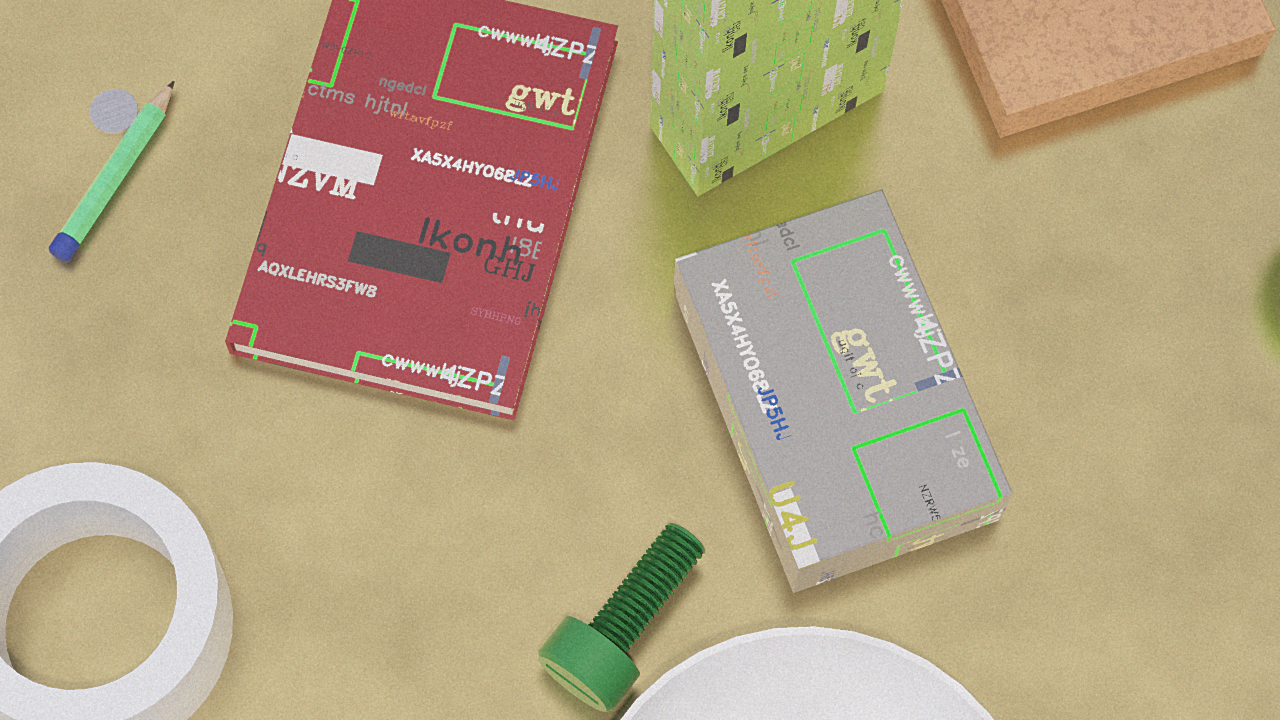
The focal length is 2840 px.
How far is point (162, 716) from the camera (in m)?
1.107
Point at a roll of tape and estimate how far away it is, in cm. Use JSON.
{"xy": [147, 519], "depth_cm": 111.2}
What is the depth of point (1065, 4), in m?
1.218
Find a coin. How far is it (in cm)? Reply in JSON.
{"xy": [113, 111], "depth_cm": 122.2}
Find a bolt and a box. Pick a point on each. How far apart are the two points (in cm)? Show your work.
Bolt: at (620, 622), depth ≈ 112.2 cm
Box: at (840, 390), depth ≈ 114.4 cm
Difference across the image ≈ 12.7 cm
Depth difference = 114.4 - 112.2 = 2.2 cm
Straight-line distance = √(difference across the image² + depth difference²) = √(12.7² + 2.2²) = 12.9 cm
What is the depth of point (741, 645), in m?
1.086
